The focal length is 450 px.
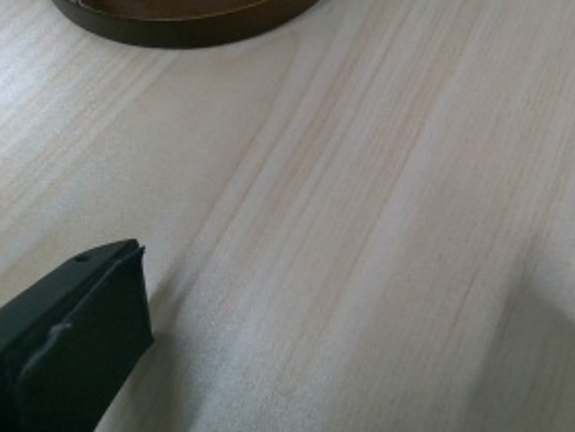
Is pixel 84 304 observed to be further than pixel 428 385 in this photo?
No

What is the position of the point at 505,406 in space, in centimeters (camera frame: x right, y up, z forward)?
(4.4, -3.8, 8.6)

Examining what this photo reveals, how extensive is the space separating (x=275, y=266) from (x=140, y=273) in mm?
31

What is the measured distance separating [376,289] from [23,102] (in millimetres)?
111

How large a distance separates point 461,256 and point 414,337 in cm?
2.3

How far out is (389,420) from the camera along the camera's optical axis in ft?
0.285

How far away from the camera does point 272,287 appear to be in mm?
102

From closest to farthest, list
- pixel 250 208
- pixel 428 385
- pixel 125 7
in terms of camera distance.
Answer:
1. pixel 428 385
2. pixel 250 208
3. pixel 125 7

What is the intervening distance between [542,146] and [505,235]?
0.030m

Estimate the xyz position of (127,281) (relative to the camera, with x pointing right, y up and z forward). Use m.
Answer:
(-0.028, -0.011, 0.081)

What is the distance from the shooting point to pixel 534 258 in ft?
0.329

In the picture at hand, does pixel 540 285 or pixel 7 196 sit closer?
pixel 540 285

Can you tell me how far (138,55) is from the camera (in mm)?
139

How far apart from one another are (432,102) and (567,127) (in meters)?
0.037

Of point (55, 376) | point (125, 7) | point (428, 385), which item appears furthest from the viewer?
point (125, 7)

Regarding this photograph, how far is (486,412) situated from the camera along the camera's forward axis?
3.38 inches

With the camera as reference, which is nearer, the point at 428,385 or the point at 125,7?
the point at 428,385

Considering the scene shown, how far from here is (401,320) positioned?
96mm

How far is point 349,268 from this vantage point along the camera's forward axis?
103mm

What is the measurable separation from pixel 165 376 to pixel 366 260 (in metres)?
0.050

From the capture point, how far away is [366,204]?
0.110 metres

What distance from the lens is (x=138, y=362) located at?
96 millimetres

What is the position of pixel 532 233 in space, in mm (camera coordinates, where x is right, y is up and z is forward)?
(59, -4, 103)
